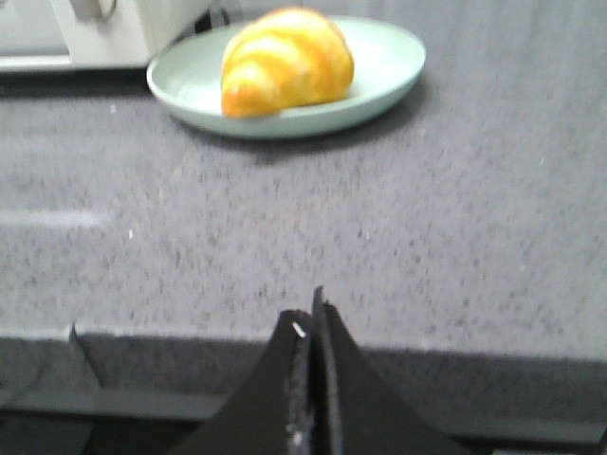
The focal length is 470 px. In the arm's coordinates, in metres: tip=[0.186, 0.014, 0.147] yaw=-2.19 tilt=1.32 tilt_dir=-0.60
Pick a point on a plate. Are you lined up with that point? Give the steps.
Plate: pixel (184, 75)
Going straight down, the gripper lands at: (325, 440)
Gap right in the image: about -0.095 m
Gap up in the image: about 0.283 m
Image right, in the arm's axes = (cos(yaw), sin(yaw)) = (cos(-2.19), sin(-2.19)) = (-0.580, -0.814)
Image up, in the arm's axes = (-sin(yaw), cos(yaw)) = (0.814, -0.580)
Move = gap right * image right + gap up * image up = -0.095 * (-0.580, -0.814) + 0.283 * (0.814, -0.580) = (0.285, -0.087) m
Goal = tip + move = (0.186, 0.014) + (0.285, -0.087) = (0.471, -0.073) m
Length of the move = sqrt(0.285^2 + (-0.087)^2) = 0.298 m
Lined up (within 0.02 m)? 0.298 >= 0.02, so no
